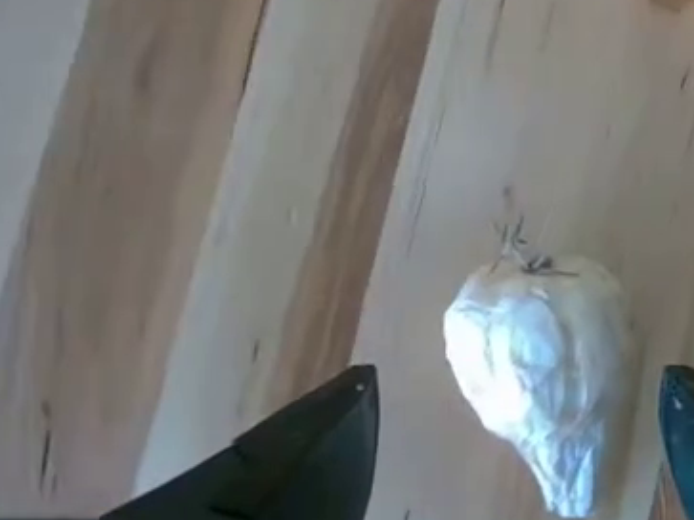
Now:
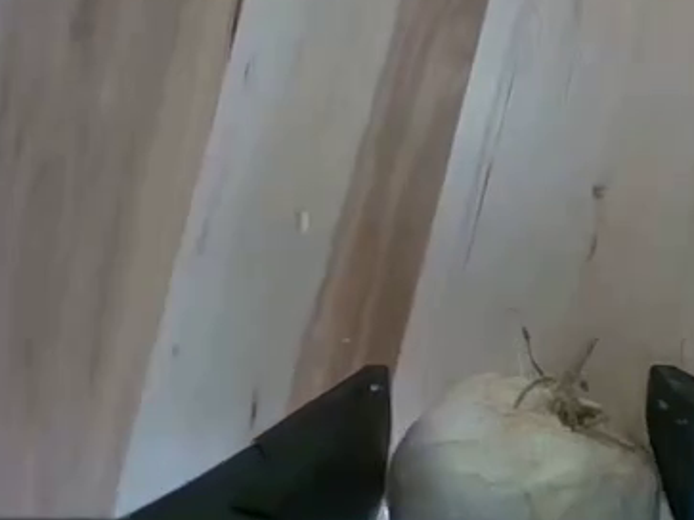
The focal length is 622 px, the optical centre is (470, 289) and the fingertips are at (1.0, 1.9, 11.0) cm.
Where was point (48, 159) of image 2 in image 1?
[114, 179]
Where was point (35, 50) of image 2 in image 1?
[109, 99]
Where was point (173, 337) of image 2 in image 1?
[194, 308]
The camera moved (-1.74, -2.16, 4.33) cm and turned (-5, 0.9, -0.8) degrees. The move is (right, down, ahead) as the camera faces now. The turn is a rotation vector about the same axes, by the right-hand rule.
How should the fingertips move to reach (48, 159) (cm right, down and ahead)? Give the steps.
In image 1: (114, 179)
Lens distortion: small
With the camera's turn undone = (114, 179) rotated by (5, -0.9, 0.8) degrees = (96, 115)
Shift in x = 96 - 48 = 48 px
Pixels from centre = 96 - 470 = -374 px
Depth = (focal length × move right - pixels from centre × move ahead) / shift = (622 × (-1.74) - (-374) × 4.33) / 48 = (-1082.28 - (-1619.42)) / 48 = 537.14 / 48 = 11.2 cm
Right of the camera = (x - centre x) × depth / focal length = (48 - 470) × 11.2 / 622 = -7.6 cm
Down from the camera = (y - centre y) × depth / focal length = (159 - 289) × 11.2 / 622 = -2.3 cm
Offset = (right, down, depth) - fingertips = (-7.6, -2.3, 11.2) - (1.0, 1.9, 11.0) = (-8.6, -4.2, 0.2) cm
Between the fingers? no
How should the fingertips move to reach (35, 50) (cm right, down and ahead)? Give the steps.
In image 1: (109, 99)
Lens distortion: small
With the camera's turn undone = (109, 99) rotated by (5, -0.9, 0.8) degrees = (87, 30)
Shift in x = 87 - 35 = 52 px
Pixels from centre = 87 - 470 = -383 px
Depth = (focal length × move right - pixels from centre × move ahead) / shift = (622 × (-1.74) - (-383) × 4.33) / 52 = (-1082.28 - (-1658.39)) / 52 = 576.11 / 52 = 11.1 cm
Right of the camera ≈ -7.9 cm
Down from the camera ≈ -4.4 cm
Offset = (right, down, depth) - fingertips = (-7.9, -4.4, 11.1) - (1.0, 1.9, 11.0) = (-8.9, -6.3, 0.1) cm
Between the fingers? no
